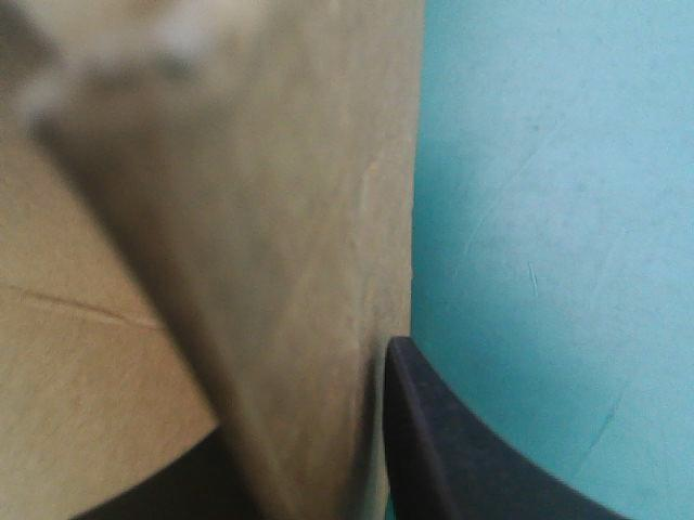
(1) Report the depth value at the surface at 599,68.
Solution: It's about 20.9 cm away.
(2) How much distance separates the camera from the surface at 605,28?
Solution: I'd estimate 21.1 cm.
(3) If I drew a straight line from the surface at 161,482 to the surface at 509,157, how long would it be?
Solution: About 18.1 cm apart.
(4) I want to know how far the surface at 509,157 is from the camera.
Solution: Its depth is about 21.3 cm.
